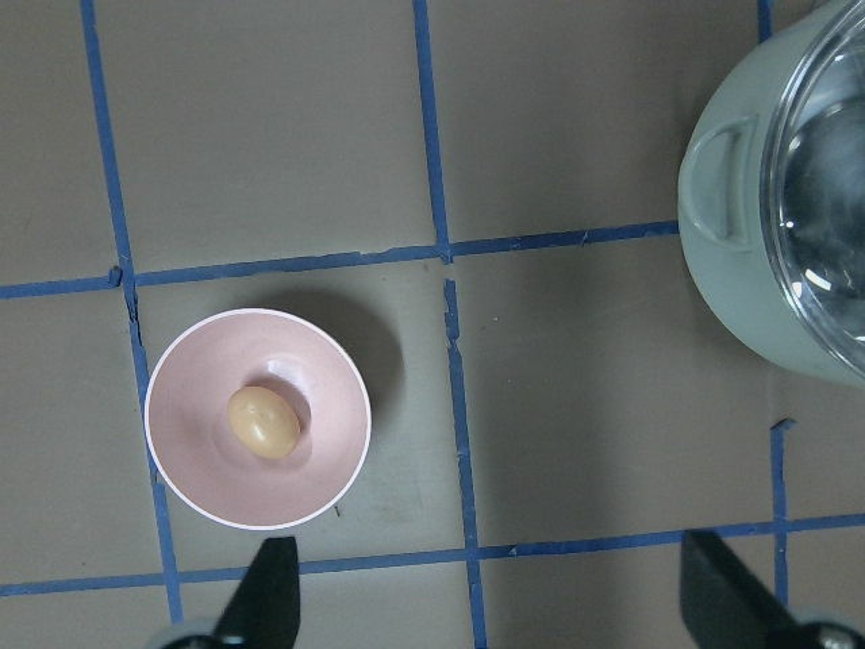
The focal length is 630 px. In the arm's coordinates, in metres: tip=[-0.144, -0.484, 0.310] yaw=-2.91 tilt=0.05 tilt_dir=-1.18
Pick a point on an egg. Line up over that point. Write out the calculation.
Egg: pixel (264, 422)
Where the gripper would land: (459, 374)
Gap right in the image ≈ -0.140 m
Gap up in the image ≈ -0.026 m
Image right, in the arm's axes = (cos(yaw), sin(yaw)) = (cos(-2.91), sin(-2.91)) = (-0.973, -0.230)
Image up, in the arm's axes = (-sin(yaw), cos(yaw)) = (0.230, -0.973)
Move = gap right × image right + gap up × image up = -0.140 × (-0.973, -0.230) + (-0.026) × (0.230, -0.973) = (0.130, 0.057) m
Goal = tip + move = (-0.144, -0.484) + (0.130, 0.057) = (-0.014, -0.427) m
Length of the move = √(0.130² + 0.057²) = 0.142 m
Lined up to begin with (within 0.02 m)? 0.142 ≥ 0.02, so no
